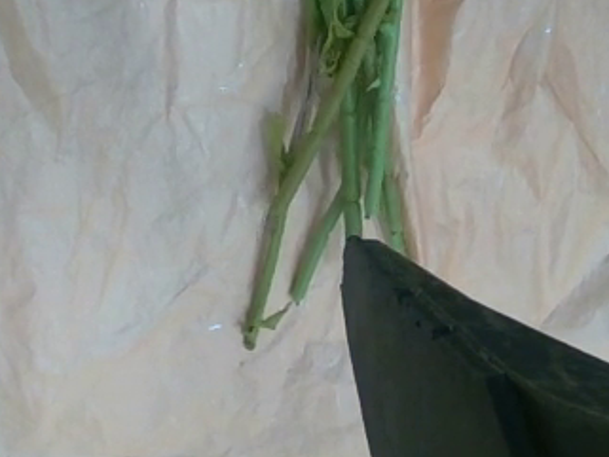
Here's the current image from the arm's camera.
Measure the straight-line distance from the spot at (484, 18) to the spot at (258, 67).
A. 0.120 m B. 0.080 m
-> B.
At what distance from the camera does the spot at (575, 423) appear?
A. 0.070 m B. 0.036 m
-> A.
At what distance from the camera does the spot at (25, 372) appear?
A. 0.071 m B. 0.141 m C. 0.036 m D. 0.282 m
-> D.
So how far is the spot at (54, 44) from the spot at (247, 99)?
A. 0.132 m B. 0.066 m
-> B.
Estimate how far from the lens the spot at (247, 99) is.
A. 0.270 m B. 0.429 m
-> A.
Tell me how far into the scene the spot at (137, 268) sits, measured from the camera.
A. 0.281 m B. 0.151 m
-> A.
